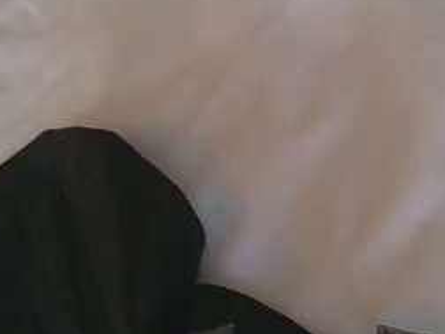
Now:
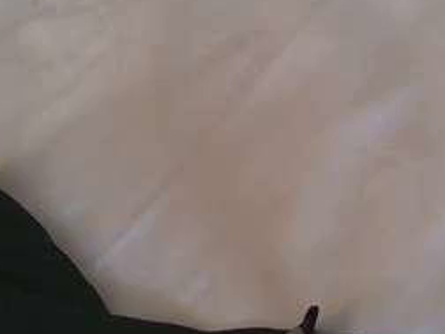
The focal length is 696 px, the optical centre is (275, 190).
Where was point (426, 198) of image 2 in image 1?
[355, 220]
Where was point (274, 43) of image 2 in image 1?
[216, 70]
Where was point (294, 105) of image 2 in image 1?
[237, 131]
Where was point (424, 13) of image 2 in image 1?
[348, 42]
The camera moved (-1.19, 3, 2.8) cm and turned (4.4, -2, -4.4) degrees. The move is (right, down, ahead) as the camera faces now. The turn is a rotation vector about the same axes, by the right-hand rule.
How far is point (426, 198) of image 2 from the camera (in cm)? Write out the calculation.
Same point in image 1: (355, 220)
Lens distortion: small
Without the rotation = (355, 220) rotated by (-4.4, 2, 4.4) degrees = (376, 281)
Disparity in y = 281 - 198 = 83 px
Pixels from centre = 281 - 190 = 91 px
Depth = (focal length * move down - pixels from centre * move ahead) / disparity = (696 * 3 - 91 * 2.8) / 83 = (2088 - 254.8) / 83 = 1833.2 / 83 = 22.1 cm
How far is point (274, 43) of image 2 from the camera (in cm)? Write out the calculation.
Same point in image 1: (216, 70)
Lens distortion: small
Without the rotation = (216, 70) rotated by (-4.4, 2, 4.4) degrees = (248, 121)
Disparity in y = 121 - 43 = 78 px
Pixels from centre = 121 - 190 = -69 px
Depth = (focal length * move down - pixels from centre * move ahead) / disparity = (696 * 3 - (-69) * 2.8) / 78 = (2088 - (-193.2)) / 78 = 2281.2 / 78 = 29.2 cm
